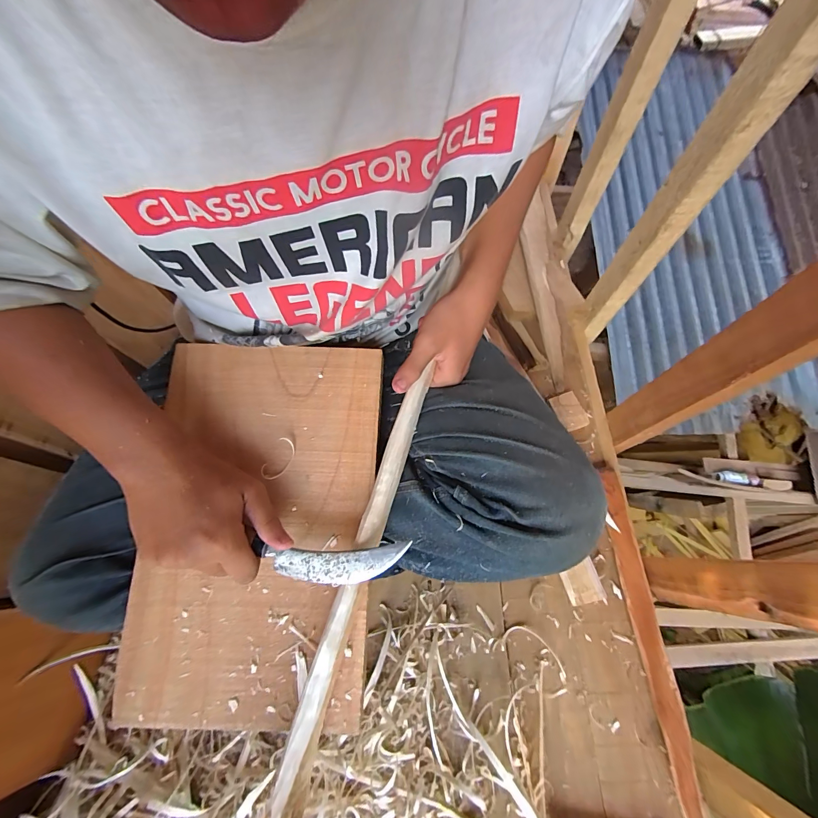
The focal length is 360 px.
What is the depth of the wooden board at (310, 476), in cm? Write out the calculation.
Edges: (258, 348), (235, 729)
Physical span: about 34.3 cm
Span in pixels = sqrt((258 - 235)^2 + (729 - 348)^2) = 382 px
Distance from the camera = focal length * physical span / span in pixels = 360 * 34.3 / 382 = 32.3 cm
